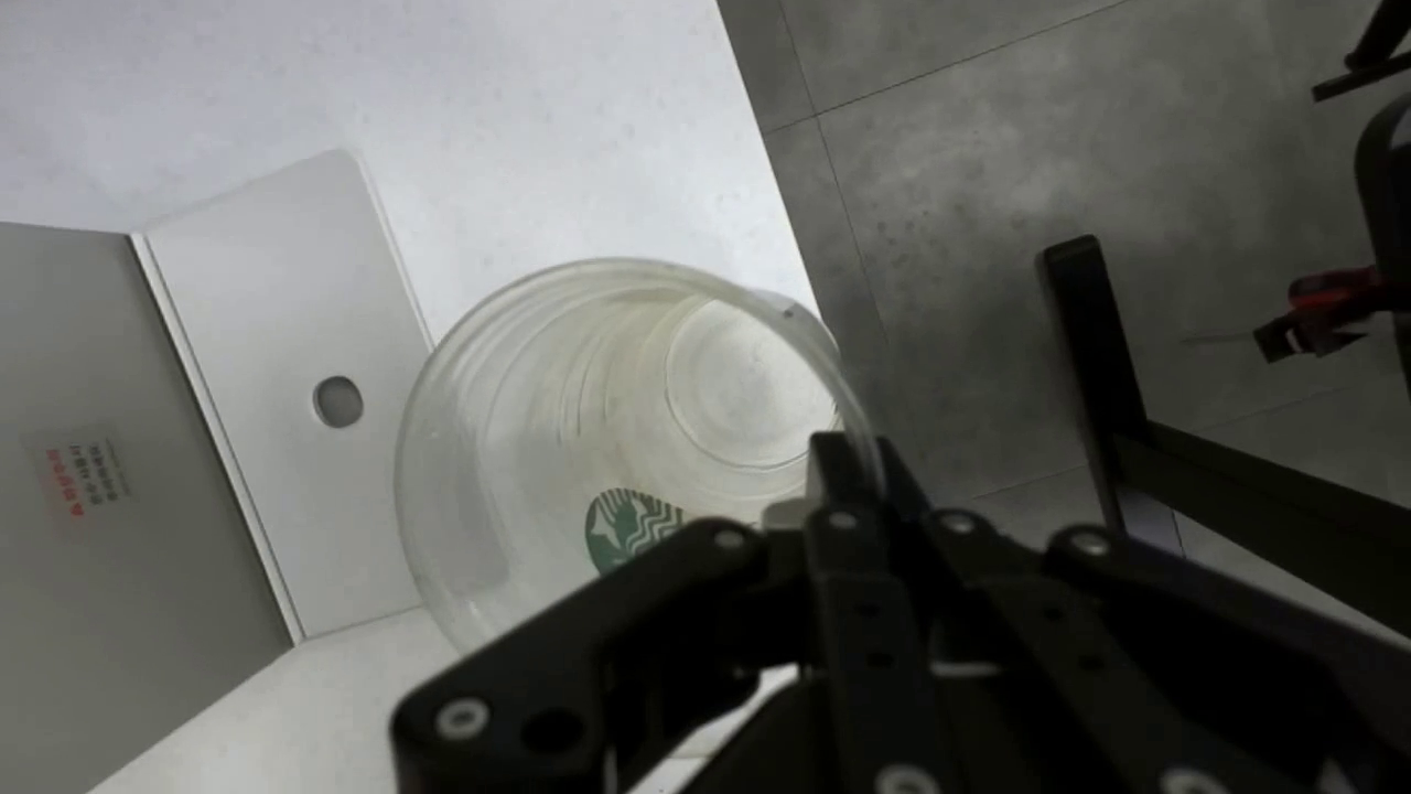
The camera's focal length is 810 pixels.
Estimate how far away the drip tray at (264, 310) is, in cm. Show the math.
Real span ≈ 17.5 cm
Edge pixels: (242, 187), (412, 607)
Span in pixels = √((412 - 242)² + (607 - 187)²) = 453 px
Distance from the camera = focal length × real span / span in pixels = 810 × 17.5 / 453 = 31.3 cm
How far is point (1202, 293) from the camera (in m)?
1.13
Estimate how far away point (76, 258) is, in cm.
28.6
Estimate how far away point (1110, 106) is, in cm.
111.0
